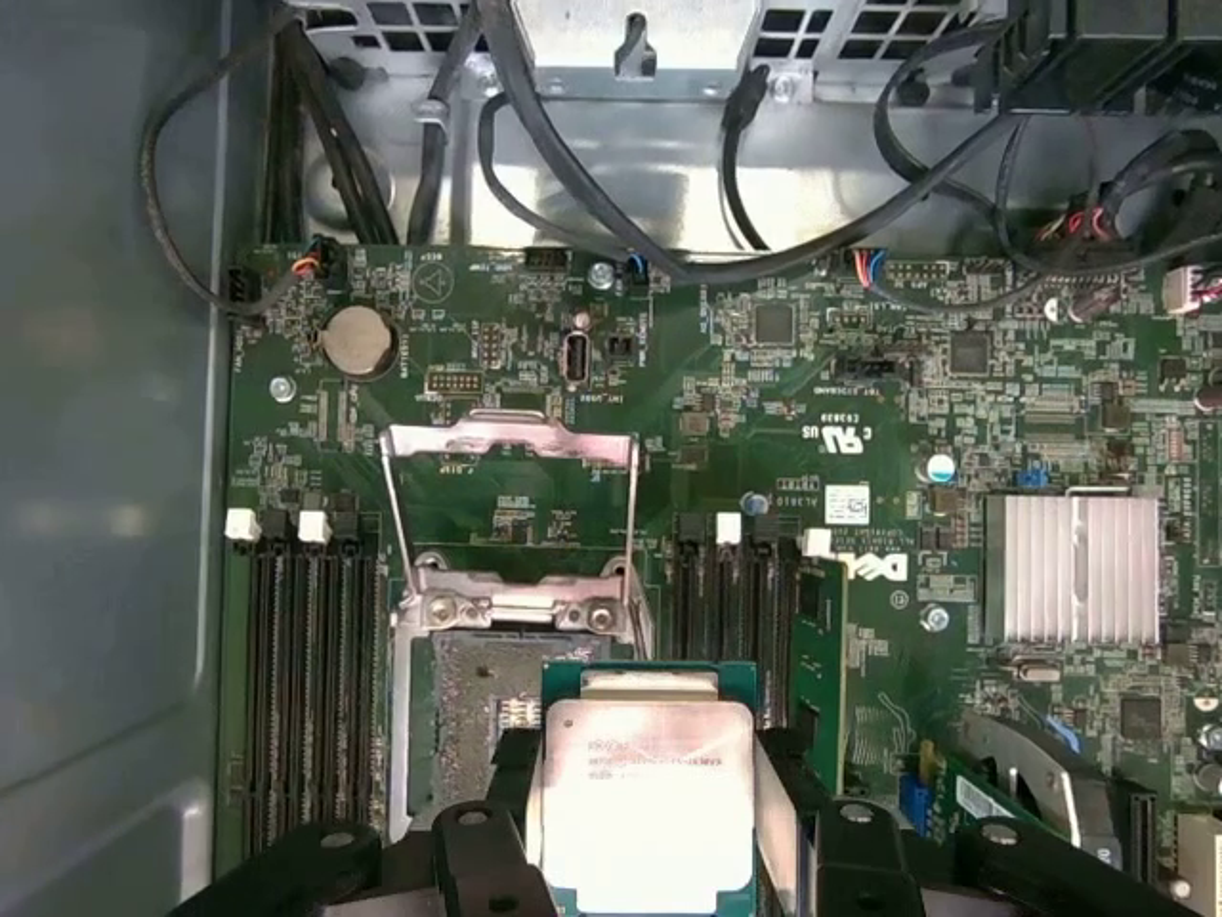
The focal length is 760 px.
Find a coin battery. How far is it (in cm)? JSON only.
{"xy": [354, 339], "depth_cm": 22.1}
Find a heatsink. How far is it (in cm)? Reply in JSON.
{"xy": [1070, 566], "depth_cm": 21.2}
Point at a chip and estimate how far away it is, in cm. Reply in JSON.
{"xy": [646, 801], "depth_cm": 15.5}
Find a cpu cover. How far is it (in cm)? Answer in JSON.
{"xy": [506, 432], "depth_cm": 22.2}
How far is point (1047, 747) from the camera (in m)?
0.167
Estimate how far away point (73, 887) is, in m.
0.171
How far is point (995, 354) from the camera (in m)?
0.224
